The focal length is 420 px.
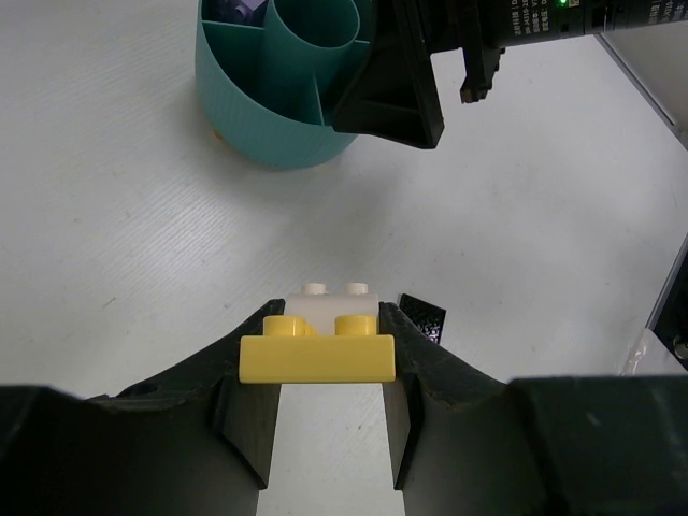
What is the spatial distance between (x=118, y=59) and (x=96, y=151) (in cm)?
8.4

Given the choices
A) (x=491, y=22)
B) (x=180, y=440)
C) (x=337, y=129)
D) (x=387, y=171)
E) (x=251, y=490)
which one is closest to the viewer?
(x=180, y=440)

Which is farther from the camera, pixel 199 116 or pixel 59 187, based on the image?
pixel 199 116

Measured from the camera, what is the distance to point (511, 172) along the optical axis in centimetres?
48.0

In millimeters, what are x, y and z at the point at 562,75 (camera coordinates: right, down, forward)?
(289, -252, 558)

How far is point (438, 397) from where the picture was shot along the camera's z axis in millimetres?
65

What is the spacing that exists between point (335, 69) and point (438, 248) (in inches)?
7.78

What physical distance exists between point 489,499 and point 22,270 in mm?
338

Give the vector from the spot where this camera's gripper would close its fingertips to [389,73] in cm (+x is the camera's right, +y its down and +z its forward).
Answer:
(2.9, -12.0, 8.0)

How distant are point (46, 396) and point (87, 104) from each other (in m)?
0.362

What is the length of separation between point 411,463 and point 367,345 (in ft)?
0.084

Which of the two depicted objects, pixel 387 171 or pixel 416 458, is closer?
pixel 416 458

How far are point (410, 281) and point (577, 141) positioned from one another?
1.074 feet

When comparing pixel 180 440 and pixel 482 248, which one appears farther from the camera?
pixel 482 248

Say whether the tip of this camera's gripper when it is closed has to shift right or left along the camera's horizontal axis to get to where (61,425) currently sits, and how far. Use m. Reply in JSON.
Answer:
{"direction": "left", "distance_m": 0.021}

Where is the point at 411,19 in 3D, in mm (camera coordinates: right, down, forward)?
(29, -109, 186)

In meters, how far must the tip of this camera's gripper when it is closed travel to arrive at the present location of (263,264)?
0.209

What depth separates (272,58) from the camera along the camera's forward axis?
0.962ft

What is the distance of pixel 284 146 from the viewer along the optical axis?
0.310m

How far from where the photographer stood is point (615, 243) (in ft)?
1.713

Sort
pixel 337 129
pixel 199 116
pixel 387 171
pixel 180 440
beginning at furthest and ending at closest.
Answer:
pixel 387 171
pixel 199 116
pixel 337 129
pixel 180 440

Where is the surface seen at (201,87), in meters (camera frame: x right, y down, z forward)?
(-0.104, -0.127, 0.300)

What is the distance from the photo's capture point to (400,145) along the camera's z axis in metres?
0.429

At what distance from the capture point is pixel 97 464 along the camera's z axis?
4.4cm

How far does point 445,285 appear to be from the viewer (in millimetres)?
411

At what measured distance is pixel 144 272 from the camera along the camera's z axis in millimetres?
313

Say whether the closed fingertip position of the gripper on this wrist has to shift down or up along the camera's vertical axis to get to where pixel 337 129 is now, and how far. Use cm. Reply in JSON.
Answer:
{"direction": "up", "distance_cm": 10.5}
